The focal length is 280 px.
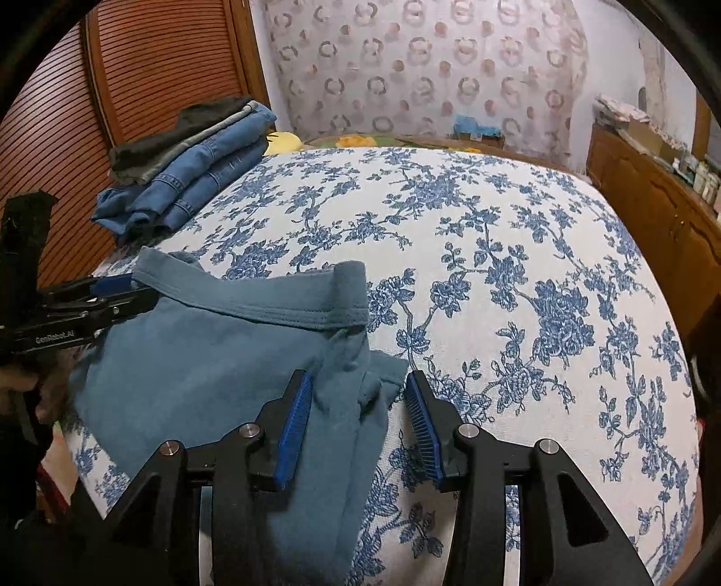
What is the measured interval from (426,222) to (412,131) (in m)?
1.911

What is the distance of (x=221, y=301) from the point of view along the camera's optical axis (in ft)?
0.530

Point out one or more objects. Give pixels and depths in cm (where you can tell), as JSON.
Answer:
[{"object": "pants", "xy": [203, 356], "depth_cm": 14.1}, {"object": "bed", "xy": [496, 271], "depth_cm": 17.2}, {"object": "slatted wooden door", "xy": [135, 90]}]

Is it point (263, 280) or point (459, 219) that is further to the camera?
point (459, 219)

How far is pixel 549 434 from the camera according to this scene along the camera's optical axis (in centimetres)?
9.9

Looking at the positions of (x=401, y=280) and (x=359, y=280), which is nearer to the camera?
(x=359, y=280)

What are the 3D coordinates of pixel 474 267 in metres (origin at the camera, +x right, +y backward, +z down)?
(0.078, -0.176, -0.027)

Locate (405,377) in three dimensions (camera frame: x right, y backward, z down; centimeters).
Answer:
(2.2, -12.9, 3.4)

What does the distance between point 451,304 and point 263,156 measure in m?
0.424

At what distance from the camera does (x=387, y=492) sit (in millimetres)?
98

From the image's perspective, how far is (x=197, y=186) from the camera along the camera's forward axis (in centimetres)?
29.1

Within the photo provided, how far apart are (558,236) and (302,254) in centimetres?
21.6

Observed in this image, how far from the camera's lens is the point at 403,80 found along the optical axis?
140.5 cm

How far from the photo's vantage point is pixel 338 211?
0.242 meters

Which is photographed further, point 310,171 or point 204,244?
point 310,171

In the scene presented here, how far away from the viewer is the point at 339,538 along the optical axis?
0.269 feet

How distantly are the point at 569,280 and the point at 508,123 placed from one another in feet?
6.295

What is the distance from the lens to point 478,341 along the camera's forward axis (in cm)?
14.0
